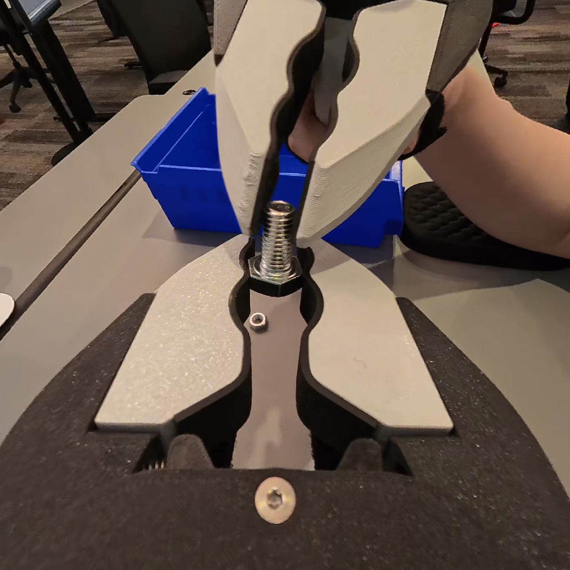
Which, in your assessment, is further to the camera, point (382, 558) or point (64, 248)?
point (64, 248)

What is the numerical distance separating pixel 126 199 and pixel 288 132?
0.456m

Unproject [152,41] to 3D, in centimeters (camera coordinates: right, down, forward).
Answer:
(-46.5, -86.0, 113.4)

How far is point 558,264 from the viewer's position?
0.349 m

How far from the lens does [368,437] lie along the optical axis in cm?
6.7

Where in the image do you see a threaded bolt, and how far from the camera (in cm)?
(276, 236), 10.1 cm

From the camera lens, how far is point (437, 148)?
26.2 cm

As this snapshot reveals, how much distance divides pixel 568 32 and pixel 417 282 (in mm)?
3694

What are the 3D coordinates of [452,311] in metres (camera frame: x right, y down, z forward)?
(0.162, 0.024, 0.337)

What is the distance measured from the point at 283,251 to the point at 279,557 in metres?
0.074

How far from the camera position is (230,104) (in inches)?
3.81

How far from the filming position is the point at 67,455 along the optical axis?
0.196 ft

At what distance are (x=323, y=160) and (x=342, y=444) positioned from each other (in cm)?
6.8

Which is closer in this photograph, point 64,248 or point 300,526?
point 300,526

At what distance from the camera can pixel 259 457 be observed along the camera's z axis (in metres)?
0.270

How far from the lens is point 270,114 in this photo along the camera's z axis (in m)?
0.095

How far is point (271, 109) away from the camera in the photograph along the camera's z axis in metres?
0.095

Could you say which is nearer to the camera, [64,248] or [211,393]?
[211,393]
